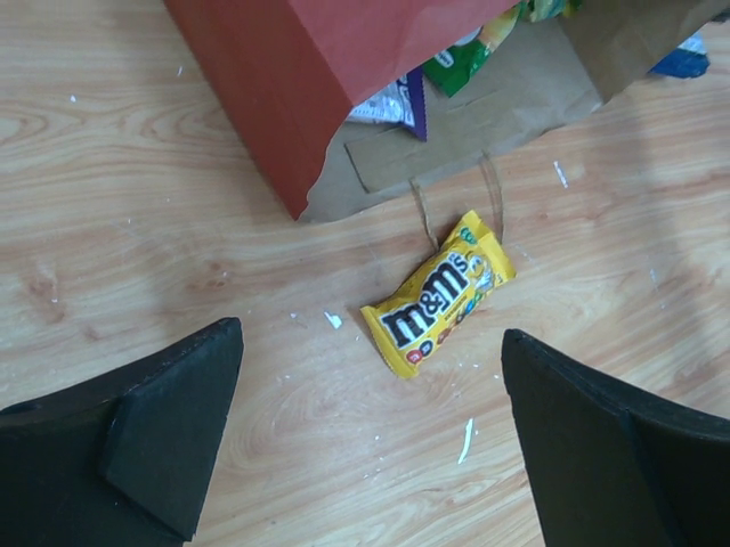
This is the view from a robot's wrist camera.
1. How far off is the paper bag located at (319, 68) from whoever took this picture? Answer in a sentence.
The depth at the paper bag located at (319, 68) is 162 mm.
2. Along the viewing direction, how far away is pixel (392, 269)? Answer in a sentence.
Pixel (392, 269) is at a depth of 329 mm.
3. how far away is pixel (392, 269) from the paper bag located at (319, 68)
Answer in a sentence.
The estimated distance from pixel (392, 269) to the paper bag located at (319, 68) is 184 mm.
